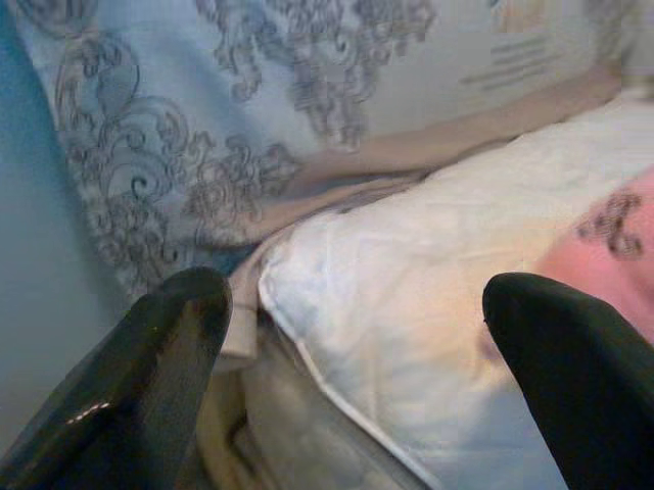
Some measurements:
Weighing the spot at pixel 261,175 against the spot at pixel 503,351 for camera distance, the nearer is the spot at pixel 503,351.
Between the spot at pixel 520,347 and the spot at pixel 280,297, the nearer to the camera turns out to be the spot at pixel 520,347.
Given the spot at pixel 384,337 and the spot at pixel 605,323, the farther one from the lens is the spot at pixel 384,337.
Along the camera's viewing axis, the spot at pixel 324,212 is five hundred forty-seven millimetres out.
